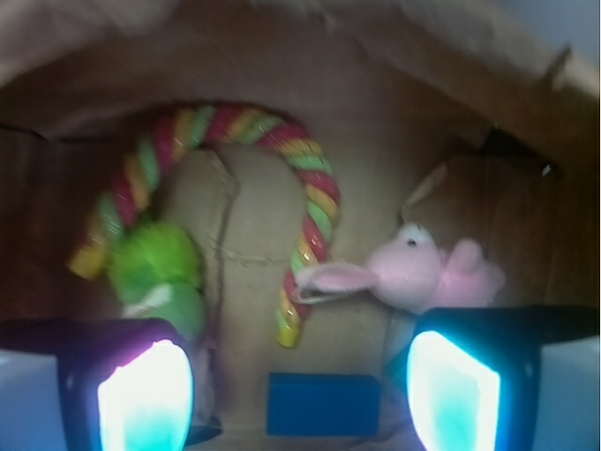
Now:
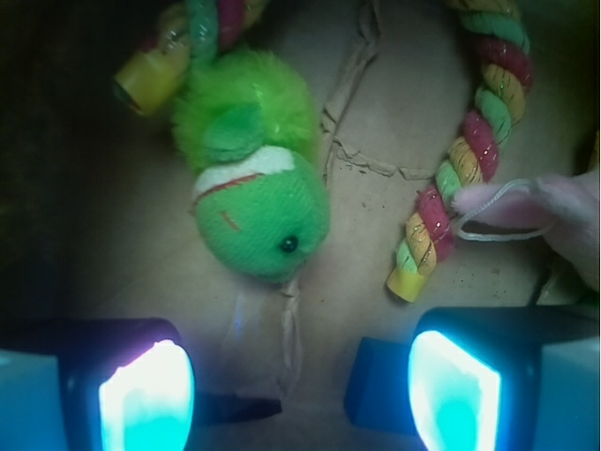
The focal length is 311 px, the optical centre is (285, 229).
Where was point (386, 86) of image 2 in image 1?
[247, 209]
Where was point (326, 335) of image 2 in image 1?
[243, 376]
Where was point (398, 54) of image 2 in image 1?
[251, 185]
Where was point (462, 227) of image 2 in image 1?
[309, 292]
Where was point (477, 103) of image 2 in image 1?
[309, 206]
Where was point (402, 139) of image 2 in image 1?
[265, 240]
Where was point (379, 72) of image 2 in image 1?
[241, 201]
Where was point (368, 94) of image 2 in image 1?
[236, 217]
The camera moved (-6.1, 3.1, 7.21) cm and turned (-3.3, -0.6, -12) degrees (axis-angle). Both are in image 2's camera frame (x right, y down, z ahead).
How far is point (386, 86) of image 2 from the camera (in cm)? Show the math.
In image 1: (247, 209)
Lens distortion: small
With the camera's turn undone = (247, 209) rotated by (3.3, 0.6, 12) degrees = (257, 184)
Parallax in x = 257 - 386 = -129 px
Pixels from centre = 257 - 285 = -28 px
Depth = (focal length * move right - pixels from centre * move ahead) / parallax = (311 * (-6.1) - (-28) * 7.21) / (-129) = (-1897.1 - (-201.88)) / (-129) = -1695.22 / (-129) = 13.1 cm
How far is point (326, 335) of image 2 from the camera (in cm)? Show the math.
In image 1: (243, 376)
Lens distortion: small
With the camera's turn undone = (243, 376) rotated by (3.3, 0.6, 12) degrees = (220, 343)
Parallax in x = 220 - 326 = -106 px
Pixels from centre = 220 - 285 = -65 px
Depth = (focal length * move right - pixels from centre * move ahead) / parallax = (311 * (-6.1) - (-65) * 7.21) / (-106) = (-1897.1 - (-468.65)) / (-106) = -1428.45 / (-106) = 13.5 cm
